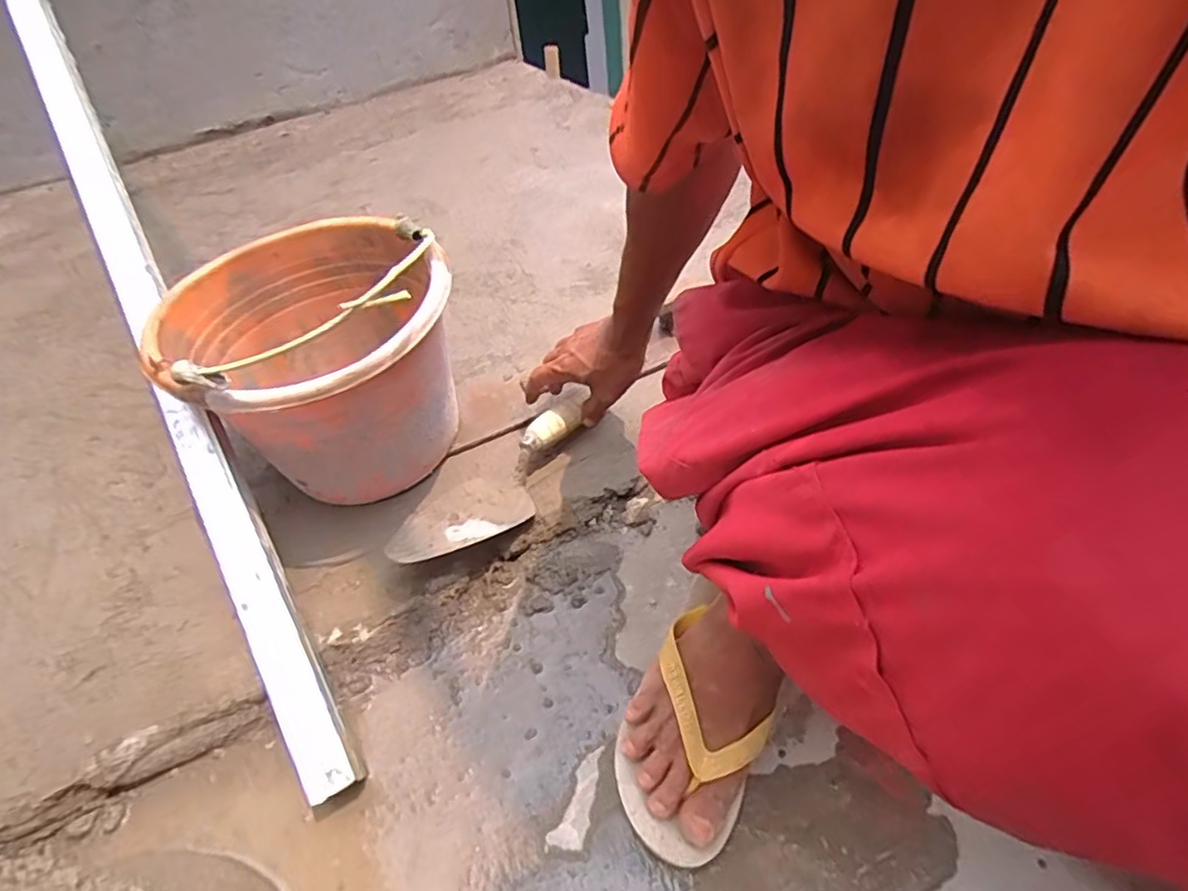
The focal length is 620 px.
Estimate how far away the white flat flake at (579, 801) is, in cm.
46.8
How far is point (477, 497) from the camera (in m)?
0.596
